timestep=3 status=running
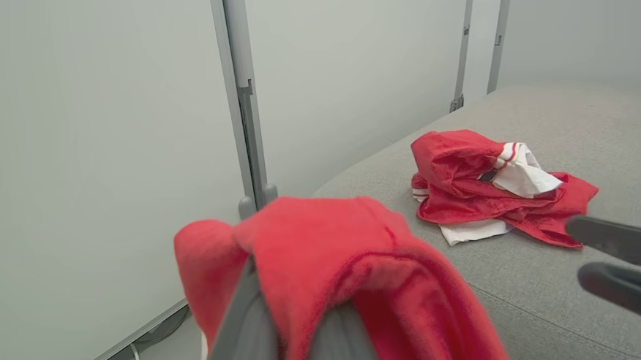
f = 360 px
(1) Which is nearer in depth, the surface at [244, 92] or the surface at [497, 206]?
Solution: The surface at [497, 206]
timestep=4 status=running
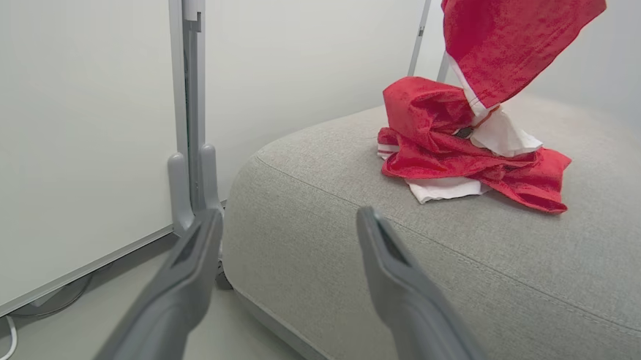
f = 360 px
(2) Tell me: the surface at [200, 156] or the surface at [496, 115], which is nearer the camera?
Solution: The surface at [496, 115]
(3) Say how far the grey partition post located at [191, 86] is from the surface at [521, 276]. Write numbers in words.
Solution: Six hundred thirty-one millimetres
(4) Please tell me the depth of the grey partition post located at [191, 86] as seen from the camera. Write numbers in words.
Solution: Six hundred ninety-four millimetres
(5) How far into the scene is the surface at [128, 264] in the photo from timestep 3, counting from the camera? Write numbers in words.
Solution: Six hundred sixty-two millimetres
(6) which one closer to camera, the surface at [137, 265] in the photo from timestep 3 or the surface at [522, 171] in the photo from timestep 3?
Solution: The surface at [522, 171] in the photo from timestep 3
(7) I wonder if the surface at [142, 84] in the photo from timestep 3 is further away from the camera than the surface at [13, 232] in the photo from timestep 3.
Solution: Yes
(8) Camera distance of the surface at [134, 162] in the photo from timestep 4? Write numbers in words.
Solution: Six hundred forty-two millimetres
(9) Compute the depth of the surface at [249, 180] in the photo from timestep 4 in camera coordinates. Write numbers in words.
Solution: Five hundred fifteen millimetres
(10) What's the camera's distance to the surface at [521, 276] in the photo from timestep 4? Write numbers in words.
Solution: Three hundred thirty-two millimetres
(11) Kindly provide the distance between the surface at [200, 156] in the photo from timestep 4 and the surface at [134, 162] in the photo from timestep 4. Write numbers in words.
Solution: One hundred fifty-four millimetres
